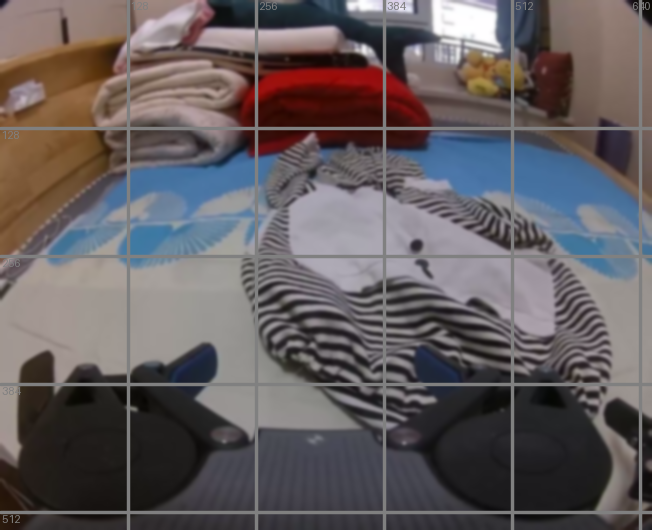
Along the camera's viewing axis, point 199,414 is 66 mm out.
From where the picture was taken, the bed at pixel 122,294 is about 466 mm away.
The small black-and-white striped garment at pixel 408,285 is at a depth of 339 mm.
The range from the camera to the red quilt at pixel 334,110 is 833 mm.
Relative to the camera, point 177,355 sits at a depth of 360 mm.
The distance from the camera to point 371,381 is 278 mm.
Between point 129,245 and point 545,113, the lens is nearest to point 129,245.
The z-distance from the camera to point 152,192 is 825 mm.
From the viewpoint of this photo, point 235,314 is 412 mm away.
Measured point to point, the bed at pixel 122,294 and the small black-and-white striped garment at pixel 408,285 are 473 mm apart.
